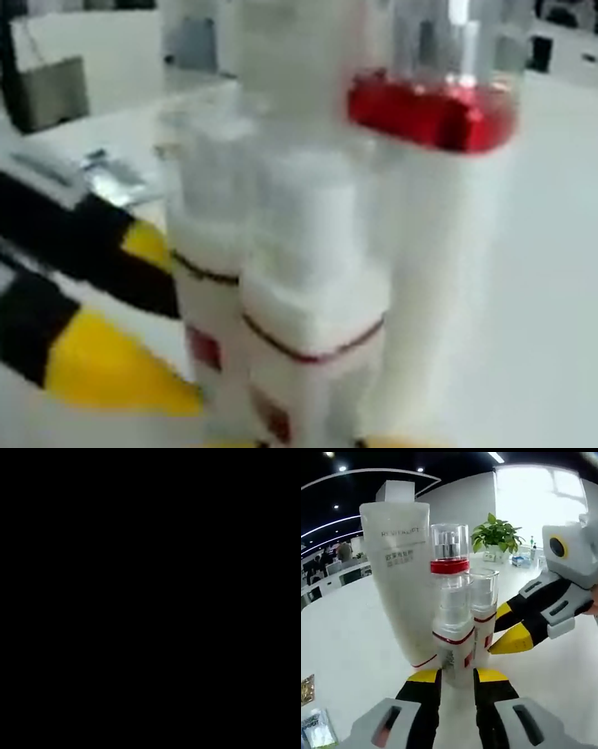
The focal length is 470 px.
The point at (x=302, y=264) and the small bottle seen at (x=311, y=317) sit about 11 mm from each other.
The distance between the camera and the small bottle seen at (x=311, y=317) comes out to 93 mm.
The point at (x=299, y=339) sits 95 mm from the camera.
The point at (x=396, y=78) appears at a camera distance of 102 mm.
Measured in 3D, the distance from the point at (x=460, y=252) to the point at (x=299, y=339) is 44 mm.
